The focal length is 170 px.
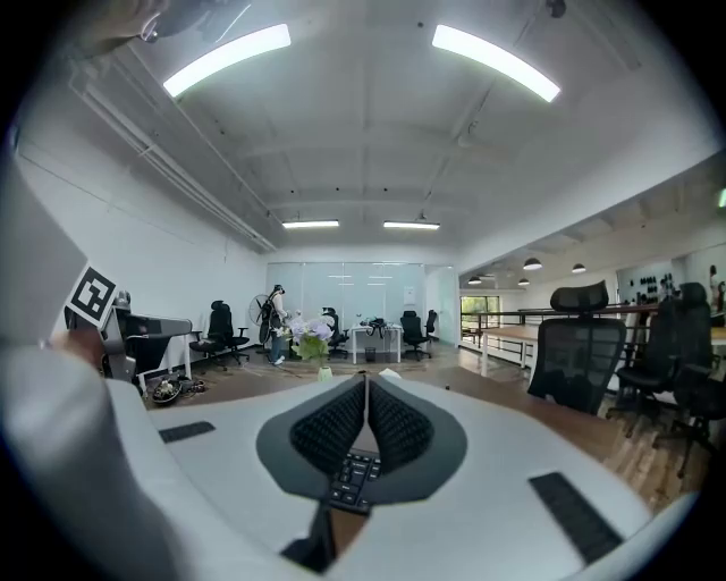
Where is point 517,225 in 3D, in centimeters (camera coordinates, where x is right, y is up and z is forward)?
(268.0, 115.9, 234.3)

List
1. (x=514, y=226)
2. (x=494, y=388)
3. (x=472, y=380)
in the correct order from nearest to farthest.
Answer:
(x=494, y=388), (x=472, y=380), (x=514, y=226)

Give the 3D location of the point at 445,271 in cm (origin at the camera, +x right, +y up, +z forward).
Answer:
(231.1, 55.2, 476.1)

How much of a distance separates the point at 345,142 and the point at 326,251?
270.7cm

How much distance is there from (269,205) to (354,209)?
206.4 centimetres

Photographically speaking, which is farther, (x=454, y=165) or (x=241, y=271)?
(x=241, y=271)

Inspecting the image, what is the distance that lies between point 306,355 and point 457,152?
3.577 m

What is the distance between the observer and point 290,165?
2.671m

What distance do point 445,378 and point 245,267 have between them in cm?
457.0

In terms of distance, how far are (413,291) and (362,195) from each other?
103.72 inches

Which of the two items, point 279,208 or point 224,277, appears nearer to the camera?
point 224,277

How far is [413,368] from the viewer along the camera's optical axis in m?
2.881

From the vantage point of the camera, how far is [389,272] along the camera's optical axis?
14.491ft

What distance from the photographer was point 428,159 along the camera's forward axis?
254.6 cm

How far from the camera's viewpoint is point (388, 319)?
13.951 feet

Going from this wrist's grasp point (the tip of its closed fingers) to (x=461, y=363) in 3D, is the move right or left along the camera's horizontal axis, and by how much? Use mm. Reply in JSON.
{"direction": "right", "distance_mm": 1814}

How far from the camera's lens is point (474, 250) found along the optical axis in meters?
3.730

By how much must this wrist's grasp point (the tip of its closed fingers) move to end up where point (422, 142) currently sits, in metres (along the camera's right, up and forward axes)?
(0.910, 2.446, 2.077)

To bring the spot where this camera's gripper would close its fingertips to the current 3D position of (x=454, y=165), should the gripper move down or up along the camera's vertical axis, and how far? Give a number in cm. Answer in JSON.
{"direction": "up", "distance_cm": 238.7}

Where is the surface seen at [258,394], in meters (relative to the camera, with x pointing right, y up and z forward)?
(-0.418, -0.400, 0.536)

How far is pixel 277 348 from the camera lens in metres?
3.071

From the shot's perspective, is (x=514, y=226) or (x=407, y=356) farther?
(x=407, y=356)

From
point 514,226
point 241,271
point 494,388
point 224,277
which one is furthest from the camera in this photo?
point 241,271

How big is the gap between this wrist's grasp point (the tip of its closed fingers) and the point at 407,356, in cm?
388.8

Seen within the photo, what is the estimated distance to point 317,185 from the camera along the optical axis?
3289mm

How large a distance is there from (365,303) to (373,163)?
3.094 metres

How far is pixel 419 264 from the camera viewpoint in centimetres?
447.2
